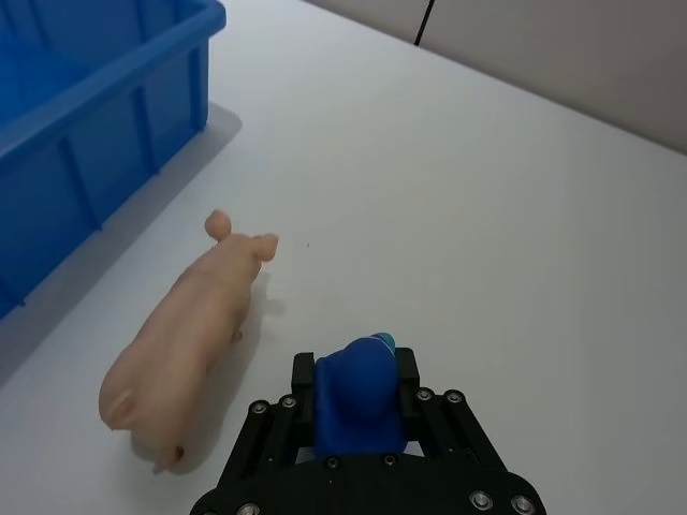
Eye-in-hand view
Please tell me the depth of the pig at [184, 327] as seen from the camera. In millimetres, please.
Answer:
135 millimetres or so.
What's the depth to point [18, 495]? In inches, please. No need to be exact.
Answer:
Roughly 5 inches from the viewpoint.
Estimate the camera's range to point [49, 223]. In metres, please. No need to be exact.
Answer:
Roughly 0.17 metres.
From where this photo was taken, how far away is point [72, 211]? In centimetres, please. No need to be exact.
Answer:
Estimated at 18 centimetres.
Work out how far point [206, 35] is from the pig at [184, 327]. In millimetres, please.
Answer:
Best guess: 157 millimetres.
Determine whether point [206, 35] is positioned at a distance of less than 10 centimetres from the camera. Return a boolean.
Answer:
false
